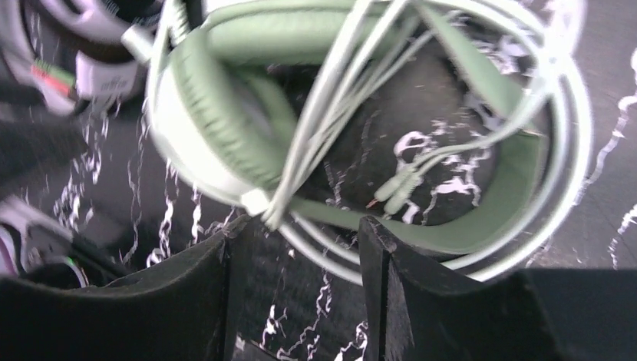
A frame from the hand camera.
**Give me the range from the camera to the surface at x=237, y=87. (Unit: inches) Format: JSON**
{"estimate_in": 7.1}

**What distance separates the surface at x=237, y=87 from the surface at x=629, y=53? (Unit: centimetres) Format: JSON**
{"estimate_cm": 20.4}

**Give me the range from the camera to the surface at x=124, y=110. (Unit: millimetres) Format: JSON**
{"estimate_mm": 318}

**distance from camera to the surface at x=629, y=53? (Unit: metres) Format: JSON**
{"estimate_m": 0.168}

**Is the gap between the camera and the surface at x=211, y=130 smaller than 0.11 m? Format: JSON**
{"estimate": false}

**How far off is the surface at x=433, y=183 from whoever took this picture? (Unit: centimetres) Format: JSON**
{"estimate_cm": 21.5}

